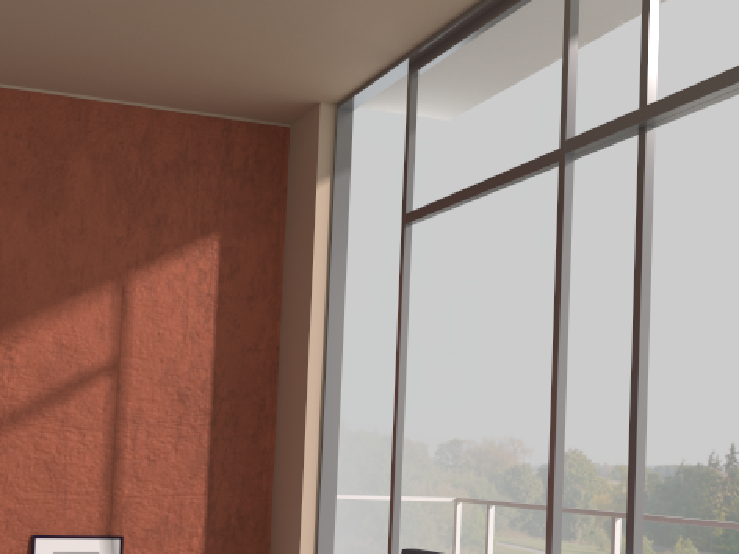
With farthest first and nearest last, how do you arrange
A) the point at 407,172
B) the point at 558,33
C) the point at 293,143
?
the point at 293,143 → the point at 407,172 → the point at 558,33

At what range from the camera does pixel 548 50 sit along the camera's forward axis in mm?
6365

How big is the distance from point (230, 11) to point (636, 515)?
9.79 feet

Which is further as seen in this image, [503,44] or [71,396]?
[71,396]

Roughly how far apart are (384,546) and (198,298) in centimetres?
1764

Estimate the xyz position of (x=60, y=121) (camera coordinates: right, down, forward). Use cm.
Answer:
(-162, -81, 765)

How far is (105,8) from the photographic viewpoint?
20.3ft

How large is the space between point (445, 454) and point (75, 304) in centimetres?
1753

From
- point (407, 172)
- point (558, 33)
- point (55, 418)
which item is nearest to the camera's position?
point (558, 33)

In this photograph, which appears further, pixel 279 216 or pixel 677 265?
pixel 677 265

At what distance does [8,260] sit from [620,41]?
18.6 meters

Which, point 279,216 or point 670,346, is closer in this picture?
point 279,216

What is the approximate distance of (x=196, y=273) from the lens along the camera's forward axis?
7.80 meters

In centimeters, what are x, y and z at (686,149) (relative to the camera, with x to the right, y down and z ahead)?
(548, -222, 2384)

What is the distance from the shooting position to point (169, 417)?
7657 millimetres

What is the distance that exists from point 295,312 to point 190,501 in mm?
1178

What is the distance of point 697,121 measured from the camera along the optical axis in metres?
23.8

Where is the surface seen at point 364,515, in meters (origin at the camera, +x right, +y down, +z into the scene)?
(-0.10, 4.30, 24.96)

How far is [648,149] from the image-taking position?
4.45 metres

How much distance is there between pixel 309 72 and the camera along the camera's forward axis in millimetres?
6978

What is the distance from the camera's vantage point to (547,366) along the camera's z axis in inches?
951

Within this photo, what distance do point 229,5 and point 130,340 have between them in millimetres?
2288

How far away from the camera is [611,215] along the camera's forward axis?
79.2 feet
